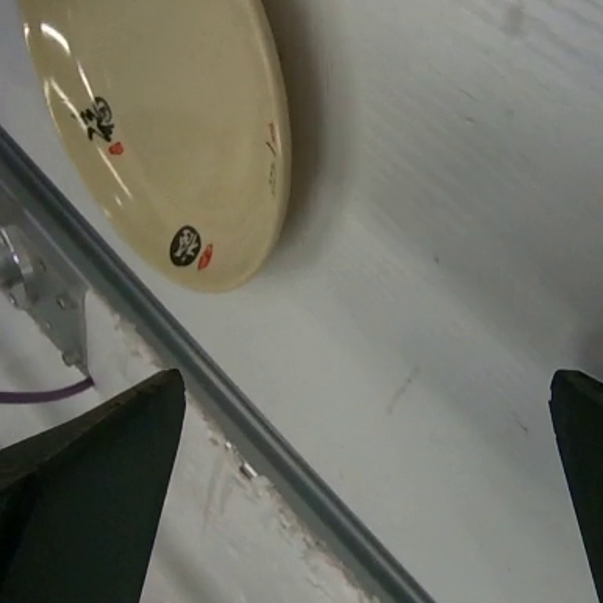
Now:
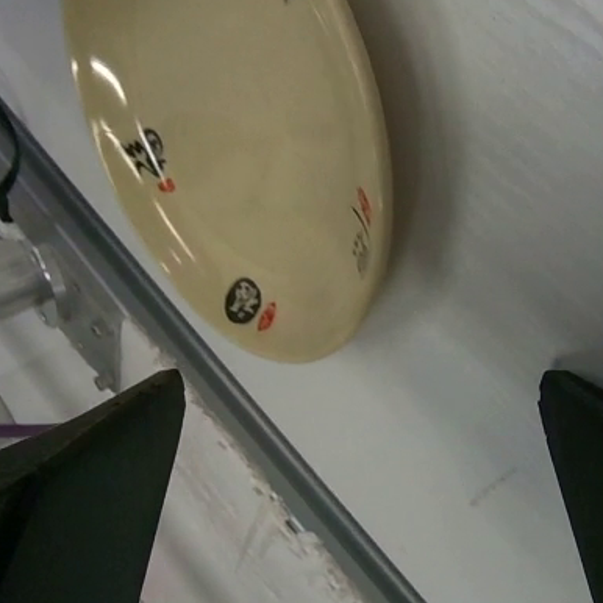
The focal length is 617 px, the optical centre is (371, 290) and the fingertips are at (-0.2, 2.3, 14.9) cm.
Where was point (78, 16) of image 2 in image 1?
out of view
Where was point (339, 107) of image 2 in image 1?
[249, 53]
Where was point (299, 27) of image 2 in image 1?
out of view
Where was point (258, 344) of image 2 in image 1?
[198, 281]
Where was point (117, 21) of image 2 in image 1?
out of view
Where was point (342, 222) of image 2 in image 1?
[259, 158]
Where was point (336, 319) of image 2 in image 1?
[258, 243]
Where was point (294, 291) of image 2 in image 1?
[226, 228]
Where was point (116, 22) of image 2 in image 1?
out of view
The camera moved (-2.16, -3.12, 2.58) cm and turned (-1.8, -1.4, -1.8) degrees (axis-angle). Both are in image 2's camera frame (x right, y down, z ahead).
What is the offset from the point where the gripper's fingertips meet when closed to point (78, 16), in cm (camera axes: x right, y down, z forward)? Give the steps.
Match in image 1: out of view, so can't triangulate
Depth: about 21.1 cm
Right of the camera: about -10.1 cm
Down from the camera: about -9.5 cm
Offset = (right, down, depth) - fingertips = (-10.1, -9.5, 21.1) - (-0.2, 2.3, 14.9) = (-9.9, -11.8, 6.2) cm
Between the fingers? no
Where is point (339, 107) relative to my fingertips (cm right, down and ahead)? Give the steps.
Match in image 1: (249, 53)
Lens distortion: small
With the camera's turn undone = (249, 53) rotated by (1.8, 1.4, 1.8) degrees = (271, 28)
Parallax in y = 28 - 107 = -79 px
Pixels from centre = 28 - 290 = -262 px
Depth = (focal length * move down - pixels from centre * move ahead) / parallax = (617 * (-3.12) - (-262) * 2.58) / (-79) = (-1925.04 - (-675.96)) / (-79) = -1249.08 / (-79) = 15.8 cm
Right of the camera = (x - centre x) * depth / focal length = (339 - 371) * 15.8 / 617 = -0.8 cm
Down from the camera = (y - centre y) * depth / focal length = (107 - 290) * 15.8 / 617 = -4.7 cm
Offset = (right, down, depth) - fingertips = (-0.8, -4.7, 15.8) - (-0.2, 2.3, 14.9) = (-0.6, -7.0, 0.9) cm
Between the fingers? no
